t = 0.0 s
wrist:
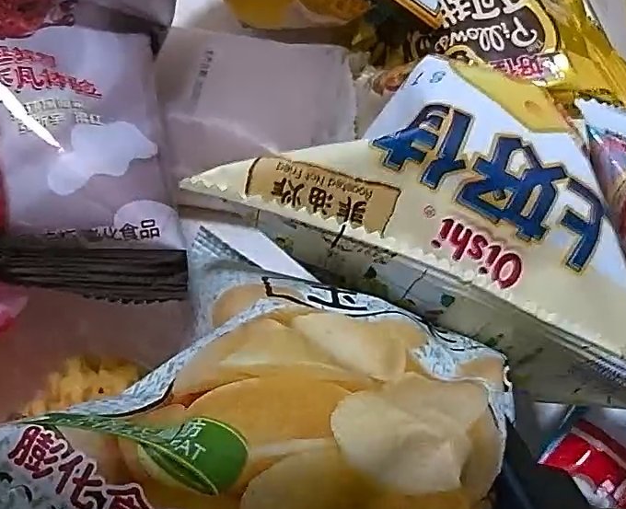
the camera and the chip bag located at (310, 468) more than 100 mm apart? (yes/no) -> no
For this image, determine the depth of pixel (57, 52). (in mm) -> approx. 126 mm
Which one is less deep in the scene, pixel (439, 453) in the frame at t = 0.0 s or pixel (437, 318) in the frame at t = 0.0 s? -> pixel (439, 453) in the frame at t = 0.0 s
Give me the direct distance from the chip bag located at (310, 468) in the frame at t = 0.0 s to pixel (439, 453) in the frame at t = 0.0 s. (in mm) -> approx. 18 mm
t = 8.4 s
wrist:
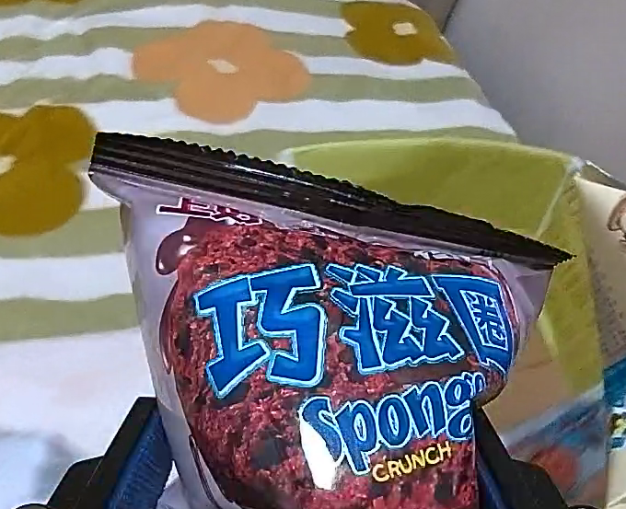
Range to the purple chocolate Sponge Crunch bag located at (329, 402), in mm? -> approx. 93 mm
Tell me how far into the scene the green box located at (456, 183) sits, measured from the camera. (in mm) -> approx. 407 mm
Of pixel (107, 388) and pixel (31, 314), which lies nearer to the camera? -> pixel (107, 388)
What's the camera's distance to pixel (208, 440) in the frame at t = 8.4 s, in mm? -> approx. 90 mm
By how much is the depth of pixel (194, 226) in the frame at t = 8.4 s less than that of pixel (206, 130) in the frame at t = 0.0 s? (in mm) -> 68 mm
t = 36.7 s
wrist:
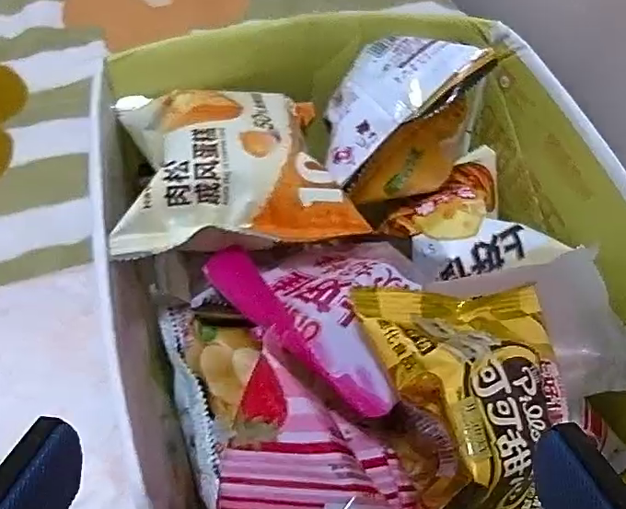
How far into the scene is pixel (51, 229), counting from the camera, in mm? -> approx. 559 mm
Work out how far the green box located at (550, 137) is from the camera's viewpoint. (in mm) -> approx. 301 mm
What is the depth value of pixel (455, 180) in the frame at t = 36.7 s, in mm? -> approx. 303 mm
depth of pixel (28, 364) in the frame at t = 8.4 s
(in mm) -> approx. 341 mm
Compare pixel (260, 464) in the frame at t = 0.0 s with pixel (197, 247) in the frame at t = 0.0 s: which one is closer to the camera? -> pixel (260, 464) in the frame at t = 0.0 s
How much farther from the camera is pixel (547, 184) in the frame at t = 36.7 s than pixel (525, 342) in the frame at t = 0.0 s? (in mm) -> 189 mm
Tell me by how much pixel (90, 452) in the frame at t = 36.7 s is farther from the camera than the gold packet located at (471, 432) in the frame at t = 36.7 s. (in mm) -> approx. 120 mm
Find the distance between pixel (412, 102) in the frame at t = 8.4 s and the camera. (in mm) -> approx. 949 mm
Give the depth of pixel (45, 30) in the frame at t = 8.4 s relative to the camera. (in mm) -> approx. 852 mm
